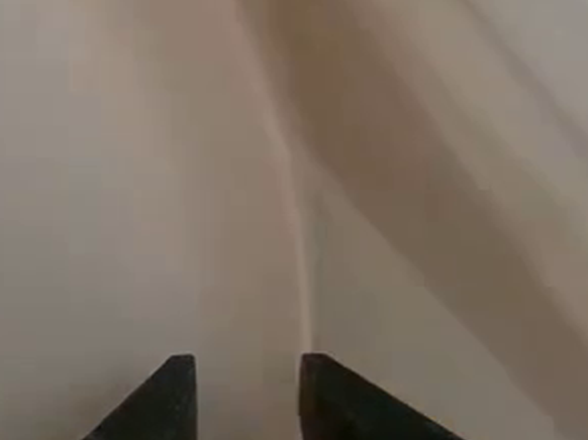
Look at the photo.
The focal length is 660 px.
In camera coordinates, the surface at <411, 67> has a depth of 142 mm.
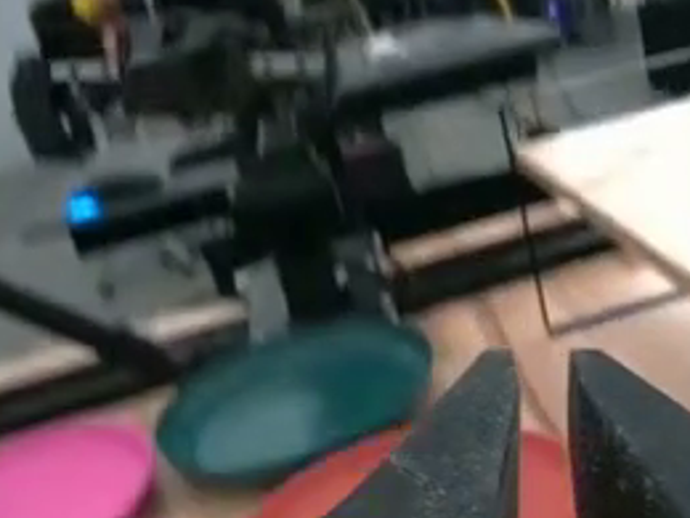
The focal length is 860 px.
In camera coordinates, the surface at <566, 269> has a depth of 724 mm.
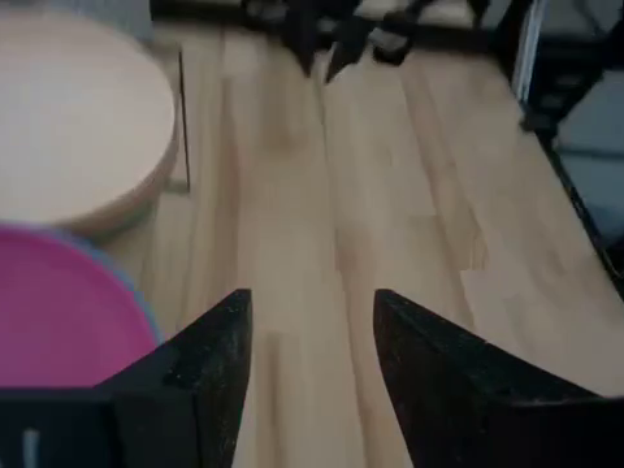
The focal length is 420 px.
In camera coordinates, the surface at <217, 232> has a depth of 457 mm.
